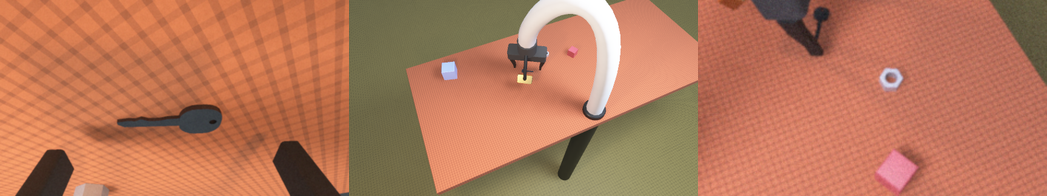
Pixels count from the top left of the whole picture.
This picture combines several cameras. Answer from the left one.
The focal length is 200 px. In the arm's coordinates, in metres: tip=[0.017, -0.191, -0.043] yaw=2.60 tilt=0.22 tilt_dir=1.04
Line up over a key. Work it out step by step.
Key: at (185, 119)
Going straight down, the gripper lands at: (172, 127)
Offset right in the picture: about 0.006 m
Offset up in the picture: about 0.012 m
Picture right, in the arm's axes = (cos(yaw), sin(yaw)) = (cos(2.60), sin(2.60)) = (-0.857, 0.516)
Picture up, in the arm's axes = (-sin(yaw), cos(yaw)) = (-0.516, -0.857)
Move = offset right * picture right + offset up * picture up = 0.006 * (-0.857, 0.516) + 0.012 * (-0.516, -0.857) = (-0.011, -0.007) m
New position = tip + move = (0.017, -0.191) + (-0.011, -0.007) = (0.006, -0.198) m
Distance to move = sqrt((-0.011)^2 + (-0.007)^2) = 0.013 m
Lined up before the move (within 0.02 m)? 0.013 < 0.02, so yes
